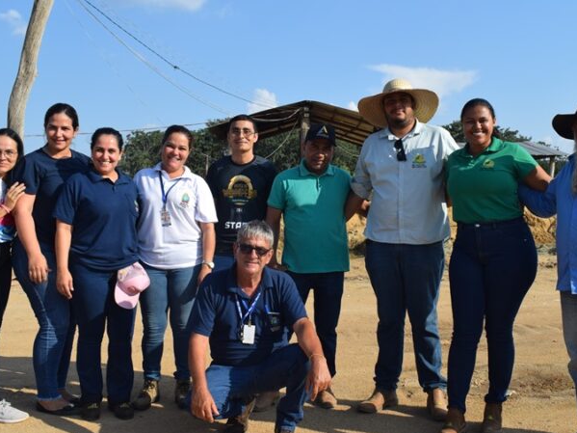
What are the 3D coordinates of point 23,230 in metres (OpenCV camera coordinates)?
(-1.70, 0.09, 4.13)

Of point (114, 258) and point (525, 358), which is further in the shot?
point (525, 358)

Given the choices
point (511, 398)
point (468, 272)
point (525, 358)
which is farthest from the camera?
point (525, 358)

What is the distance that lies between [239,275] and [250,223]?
33 cm

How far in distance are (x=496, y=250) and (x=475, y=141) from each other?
707 mm

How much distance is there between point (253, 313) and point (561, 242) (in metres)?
1.91

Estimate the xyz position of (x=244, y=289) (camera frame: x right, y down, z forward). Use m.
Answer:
(-0.28, 0.46, 3.97)

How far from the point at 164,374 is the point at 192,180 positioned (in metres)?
1.94

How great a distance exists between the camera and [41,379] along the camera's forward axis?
4400 millimetres

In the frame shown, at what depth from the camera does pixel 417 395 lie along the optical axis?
15.9 feet

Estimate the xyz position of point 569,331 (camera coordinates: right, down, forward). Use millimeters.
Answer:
(1690, 689, 3785)

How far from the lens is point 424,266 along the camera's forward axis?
4.33 meters

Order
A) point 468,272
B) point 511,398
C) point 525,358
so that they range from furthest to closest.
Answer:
point 525,358 → point 511,398 → point 468,272

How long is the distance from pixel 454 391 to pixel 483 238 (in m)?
1.01

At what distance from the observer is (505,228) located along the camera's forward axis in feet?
13.0

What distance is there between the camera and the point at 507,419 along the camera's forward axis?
4.36m

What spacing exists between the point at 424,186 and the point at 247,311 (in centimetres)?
149

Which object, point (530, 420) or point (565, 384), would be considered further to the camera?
point (565, 384)

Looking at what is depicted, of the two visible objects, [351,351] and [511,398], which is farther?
[351,351]

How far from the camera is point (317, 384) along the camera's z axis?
3582mm

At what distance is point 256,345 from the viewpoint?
13.1ft

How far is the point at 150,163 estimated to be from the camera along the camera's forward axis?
37044 millimetres

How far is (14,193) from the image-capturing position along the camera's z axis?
411 cm
